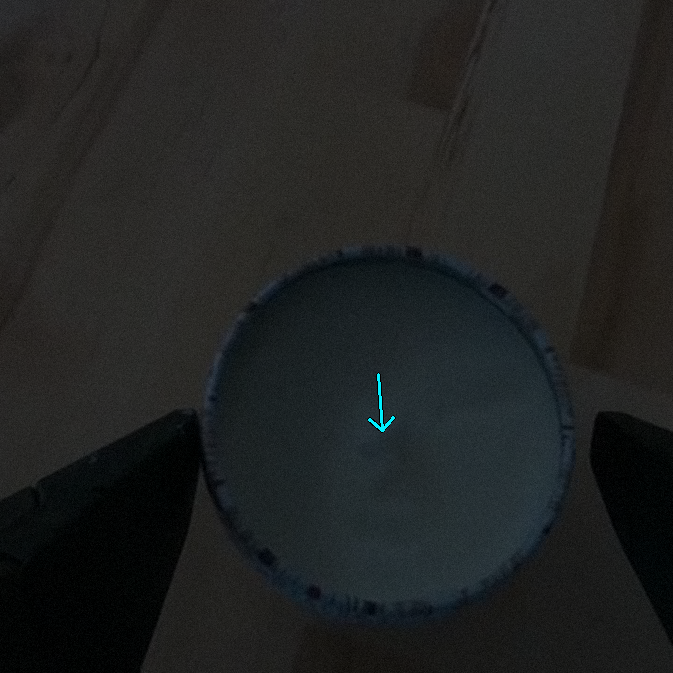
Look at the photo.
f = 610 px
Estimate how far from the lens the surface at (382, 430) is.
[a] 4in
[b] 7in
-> a
